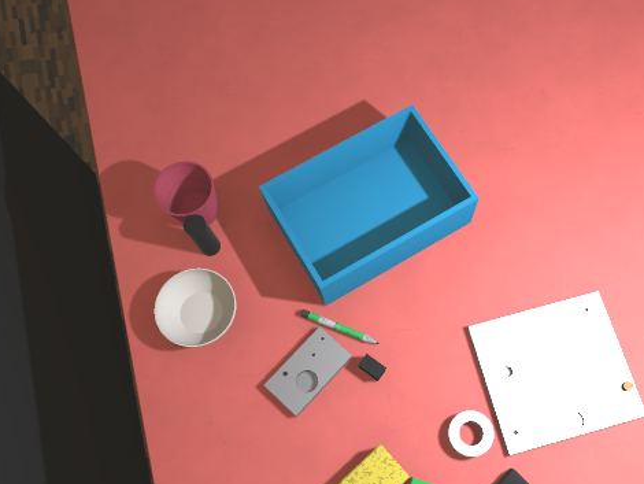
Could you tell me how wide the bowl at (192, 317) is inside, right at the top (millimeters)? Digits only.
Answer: 109
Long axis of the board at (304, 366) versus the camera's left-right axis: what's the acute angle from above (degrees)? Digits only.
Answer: 46
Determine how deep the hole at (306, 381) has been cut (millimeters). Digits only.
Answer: 9
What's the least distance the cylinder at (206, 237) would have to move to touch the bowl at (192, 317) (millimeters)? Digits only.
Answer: 30
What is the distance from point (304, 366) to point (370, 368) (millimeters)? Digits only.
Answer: 92
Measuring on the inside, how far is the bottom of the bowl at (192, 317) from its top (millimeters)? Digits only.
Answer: 30
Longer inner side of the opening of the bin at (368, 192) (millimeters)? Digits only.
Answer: 235
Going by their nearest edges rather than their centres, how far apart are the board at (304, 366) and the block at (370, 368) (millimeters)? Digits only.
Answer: 16
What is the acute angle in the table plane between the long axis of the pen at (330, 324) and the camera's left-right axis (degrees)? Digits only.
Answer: 24
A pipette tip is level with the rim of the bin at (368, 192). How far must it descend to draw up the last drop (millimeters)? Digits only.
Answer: 76
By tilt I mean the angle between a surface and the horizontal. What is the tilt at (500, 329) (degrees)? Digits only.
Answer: 0
